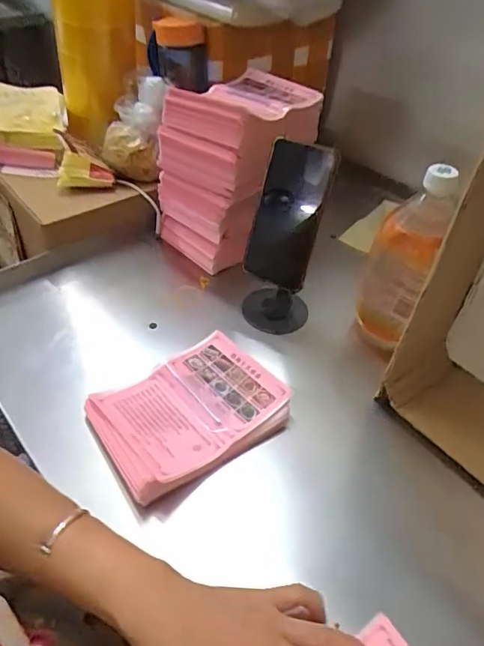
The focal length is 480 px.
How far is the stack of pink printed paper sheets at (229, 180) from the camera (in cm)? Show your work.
Endpoints: (240, 75), (240, 263)
True span ≈ 25.6 cm
Apparent span = 263 - 75 = 188 px
Depth = focal length * true span / apparent span = 480 * 25.6 / 188 = 65.4 cm
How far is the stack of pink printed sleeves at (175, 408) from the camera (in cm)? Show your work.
Endpoints: (117, 473), (284, 383)
True span ≈ 19.1 cm
Apparent span = sqrt((284 - 117)^2 + (473 - 383)^2) = 190 px
Depth = focal length * true span / apparent span = 480 * 19.1 / 190 = 48.3 cm
